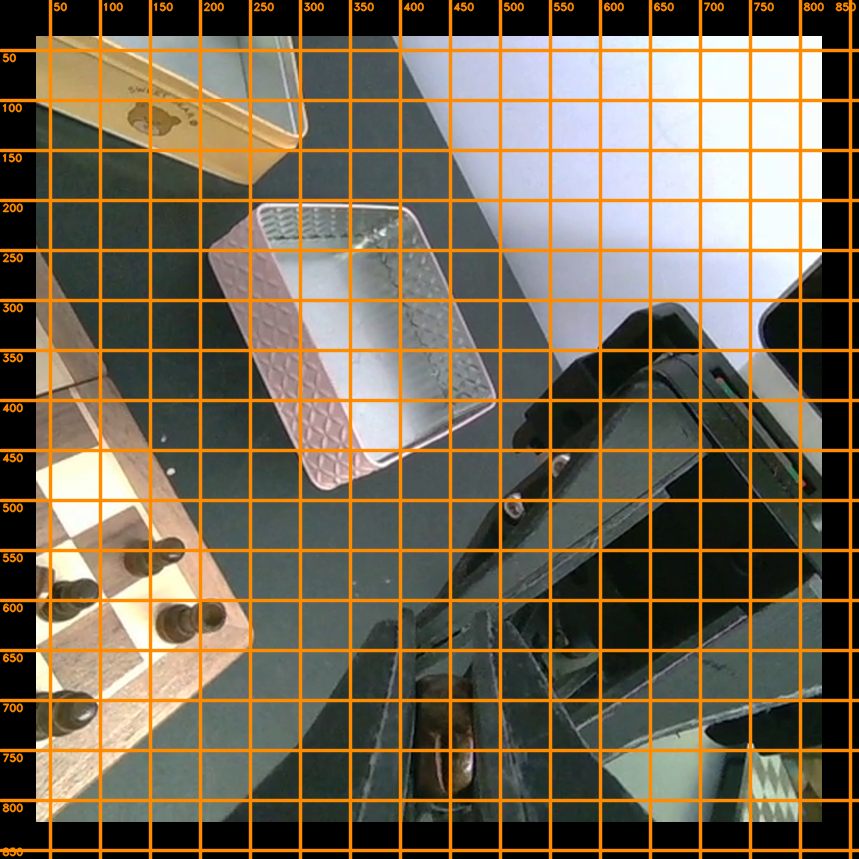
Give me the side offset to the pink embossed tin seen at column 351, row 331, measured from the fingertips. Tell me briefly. 7.5 centimetres left or so.
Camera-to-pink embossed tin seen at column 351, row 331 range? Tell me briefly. Roughly 47.8 centimetres.
